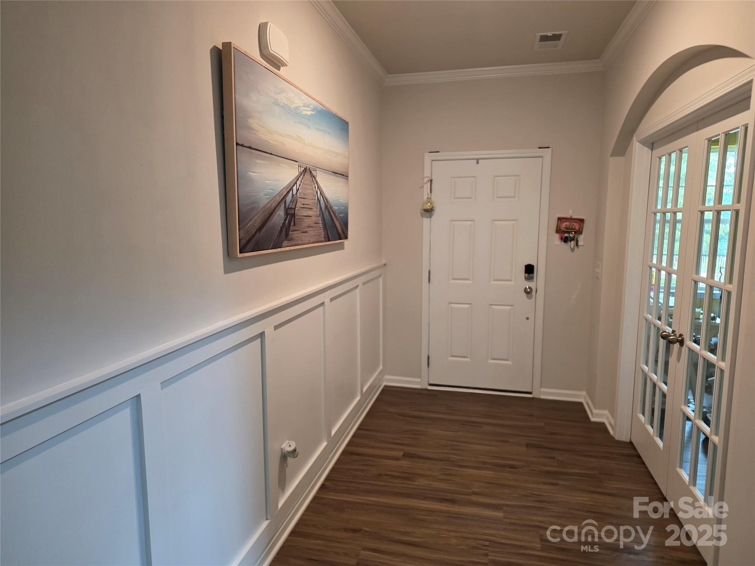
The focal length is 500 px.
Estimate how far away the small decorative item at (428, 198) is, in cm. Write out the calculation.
Opposite edges: (431, 177), (426, 213)
Physical size: about 31.2 cm
Apparent size = sqrt((431 - 426)^2 + (213 - 177)^2) = 36 px
Depth = focal length * physical size / apparent size = 500 * 31.2 / 36 = 433.3 cm
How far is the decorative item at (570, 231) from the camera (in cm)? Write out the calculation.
Opposite edges: (571, 216), (571, 250)
Physical size: about 27.8 cm
Apparent size = 250 - 216 = 34 px
Depth = focal length * physical size / apparent size = 500 * 27.8 / 34 = 408.8 cm
